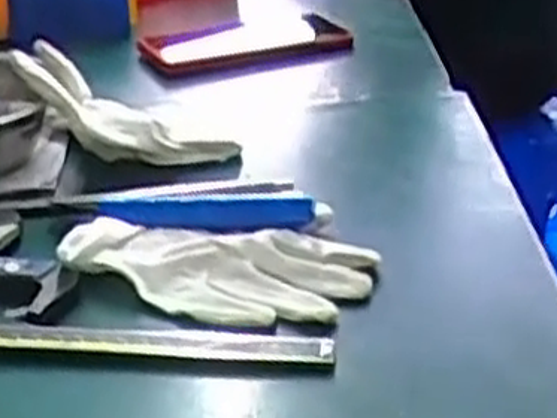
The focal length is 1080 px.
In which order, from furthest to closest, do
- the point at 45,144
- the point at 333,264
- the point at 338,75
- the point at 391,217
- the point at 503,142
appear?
the point at 503,142 → the point at 338,75 → the point at 45,144 → the point at 391,217 → the point at 333,264

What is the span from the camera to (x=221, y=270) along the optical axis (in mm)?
524

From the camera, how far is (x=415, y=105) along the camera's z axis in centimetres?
71.1

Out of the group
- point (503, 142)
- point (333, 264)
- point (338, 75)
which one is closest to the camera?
point (333, 264)

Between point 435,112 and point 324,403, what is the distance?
0.293 m

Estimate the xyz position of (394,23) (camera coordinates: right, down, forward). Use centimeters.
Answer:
(9.3, -14.8, 88.0)

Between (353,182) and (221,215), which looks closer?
(221,215)

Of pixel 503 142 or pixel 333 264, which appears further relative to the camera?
pixel 503 142

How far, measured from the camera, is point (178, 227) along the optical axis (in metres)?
0.570

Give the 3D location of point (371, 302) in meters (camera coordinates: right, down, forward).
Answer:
(0.044, 0.045, 0.521)

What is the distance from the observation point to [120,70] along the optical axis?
80.9cm

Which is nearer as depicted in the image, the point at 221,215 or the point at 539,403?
the point at 539,403

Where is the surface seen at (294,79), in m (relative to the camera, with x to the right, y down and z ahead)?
(0.012, -0.094, 0.801)

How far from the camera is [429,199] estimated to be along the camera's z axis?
1.981 feet

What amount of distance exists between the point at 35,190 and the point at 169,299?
0.487ft

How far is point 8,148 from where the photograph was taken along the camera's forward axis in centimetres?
64.4

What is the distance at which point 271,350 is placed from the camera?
1.554 ft

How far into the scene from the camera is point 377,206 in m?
0.593

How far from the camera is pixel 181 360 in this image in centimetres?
47.5

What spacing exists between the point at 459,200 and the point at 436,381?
154 millimetres

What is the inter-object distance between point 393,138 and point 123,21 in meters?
0.263

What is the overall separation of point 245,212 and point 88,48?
299mm

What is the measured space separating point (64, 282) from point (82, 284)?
0.058 feet
